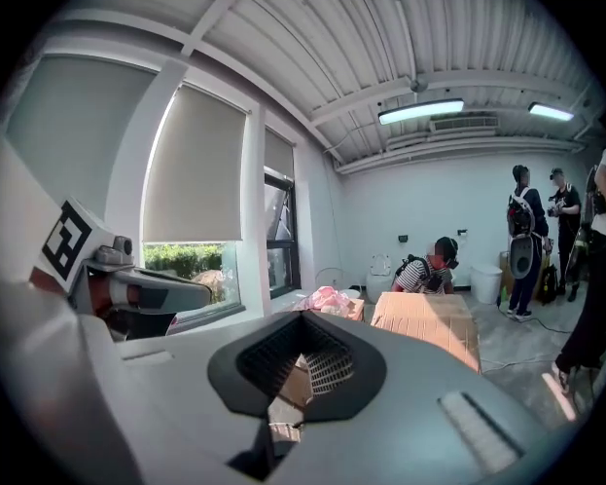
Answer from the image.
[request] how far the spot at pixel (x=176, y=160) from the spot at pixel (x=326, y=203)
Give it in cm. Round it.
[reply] The distance is about 203 cm.
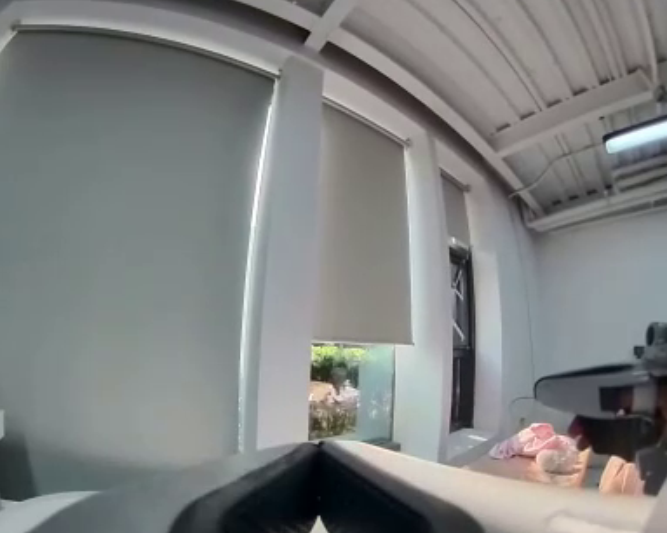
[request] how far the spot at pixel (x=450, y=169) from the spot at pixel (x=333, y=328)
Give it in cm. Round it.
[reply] The distance is about 180 cm.
